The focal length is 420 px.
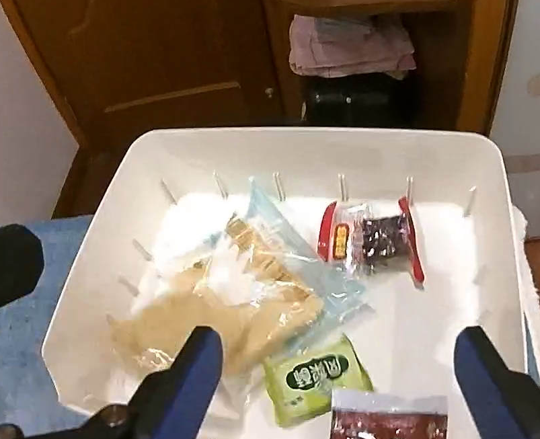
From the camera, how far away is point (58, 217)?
4.385 ft

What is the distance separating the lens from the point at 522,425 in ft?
0.211

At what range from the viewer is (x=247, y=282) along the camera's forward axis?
30.0 centimetres

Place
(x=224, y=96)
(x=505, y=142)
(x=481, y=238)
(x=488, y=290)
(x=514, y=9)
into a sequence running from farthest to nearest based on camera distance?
(x=224, y=96) > (x=505, y=142) > (x=514, y=9) > (x=481, y=238) > (x=488, y=290)

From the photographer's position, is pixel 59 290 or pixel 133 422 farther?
pixel 59 290

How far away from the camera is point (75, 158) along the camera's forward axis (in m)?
1.477

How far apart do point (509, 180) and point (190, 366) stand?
2.867ft

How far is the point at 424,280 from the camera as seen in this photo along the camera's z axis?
0.308m

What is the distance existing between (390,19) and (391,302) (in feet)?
2.591

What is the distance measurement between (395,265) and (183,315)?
167mm

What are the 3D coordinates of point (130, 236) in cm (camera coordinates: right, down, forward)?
(-12.5, 1.5, 35.1)

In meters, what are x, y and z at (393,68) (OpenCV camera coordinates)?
(0.265, -0.336, 0.838)

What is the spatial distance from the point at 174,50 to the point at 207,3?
19.9 cm

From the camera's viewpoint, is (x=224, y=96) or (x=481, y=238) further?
(x=224, y=96)

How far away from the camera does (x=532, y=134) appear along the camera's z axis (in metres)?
0.665

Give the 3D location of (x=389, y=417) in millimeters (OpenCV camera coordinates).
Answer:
(75, 132, 241)

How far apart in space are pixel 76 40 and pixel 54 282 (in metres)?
1.081

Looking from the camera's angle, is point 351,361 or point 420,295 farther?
point 420,295

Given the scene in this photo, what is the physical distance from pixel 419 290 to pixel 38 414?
0.360m

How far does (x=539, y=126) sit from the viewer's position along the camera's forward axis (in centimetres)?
64.5

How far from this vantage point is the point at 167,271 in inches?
14.44

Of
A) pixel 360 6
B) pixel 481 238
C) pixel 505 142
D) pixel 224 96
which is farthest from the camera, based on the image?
pixel 224 96

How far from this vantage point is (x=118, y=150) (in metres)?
1.544
